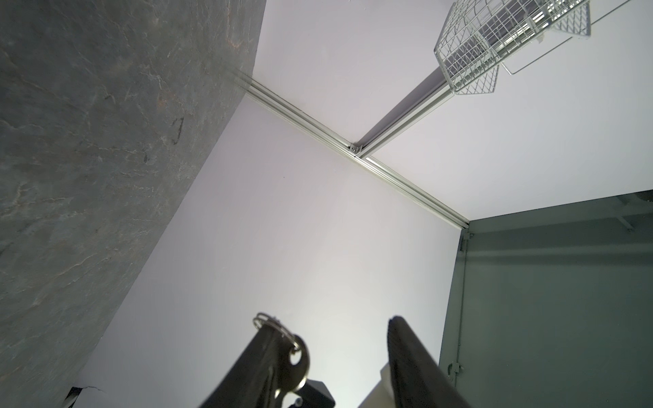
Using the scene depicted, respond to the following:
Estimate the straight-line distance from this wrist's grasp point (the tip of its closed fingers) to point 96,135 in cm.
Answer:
22.0

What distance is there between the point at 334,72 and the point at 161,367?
720 mm

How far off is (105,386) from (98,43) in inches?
23.28

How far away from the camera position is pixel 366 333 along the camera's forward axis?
70.3 centimetres

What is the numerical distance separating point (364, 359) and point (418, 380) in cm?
73.9

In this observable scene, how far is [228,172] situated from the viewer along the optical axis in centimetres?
60.4

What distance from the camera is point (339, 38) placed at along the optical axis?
482mm

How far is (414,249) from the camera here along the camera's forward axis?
844 mm

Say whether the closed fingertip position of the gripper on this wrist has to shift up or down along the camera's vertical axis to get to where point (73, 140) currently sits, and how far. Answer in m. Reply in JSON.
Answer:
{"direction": "up", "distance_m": 0.090}

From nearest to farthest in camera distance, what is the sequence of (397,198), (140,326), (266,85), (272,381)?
(272,381), (140,326), (266,85), (397,198)

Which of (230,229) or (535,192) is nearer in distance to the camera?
(230,229)

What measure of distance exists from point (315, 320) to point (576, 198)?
812 mm

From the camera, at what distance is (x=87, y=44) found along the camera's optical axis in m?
0.137

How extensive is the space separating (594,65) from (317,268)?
0.682 metres

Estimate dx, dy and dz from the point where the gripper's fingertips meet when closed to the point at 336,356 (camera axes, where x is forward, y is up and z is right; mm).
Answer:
(557, -361, 19)

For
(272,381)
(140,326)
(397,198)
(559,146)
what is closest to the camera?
(272,381)

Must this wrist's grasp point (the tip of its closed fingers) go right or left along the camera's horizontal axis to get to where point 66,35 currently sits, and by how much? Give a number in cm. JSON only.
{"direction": "left", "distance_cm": 14.2}

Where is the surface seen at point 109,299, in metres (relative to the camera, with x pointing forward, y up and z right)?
(0.351, -0.141, -0.340)

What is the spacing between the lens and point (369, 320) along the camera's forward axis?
71.5 cm

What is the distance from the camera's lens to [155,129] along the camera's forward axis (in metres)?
0.255

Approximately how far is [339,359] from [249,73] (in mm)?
754

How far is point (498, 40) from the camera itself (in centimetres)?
37.1

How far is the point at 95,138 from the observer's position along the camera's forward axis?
17.6cm

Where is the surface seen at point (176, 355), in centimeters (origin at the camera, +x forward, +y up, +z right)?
(49.3, -31.0, -33.3)

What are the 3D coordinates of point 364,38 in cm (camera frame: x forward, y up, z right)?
(46.8, 31.0, 6.8)

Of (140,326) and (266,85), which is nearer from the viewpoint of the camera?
(140,326)

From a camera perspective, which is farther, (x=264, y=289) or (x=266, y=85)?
(x=266, y=85)
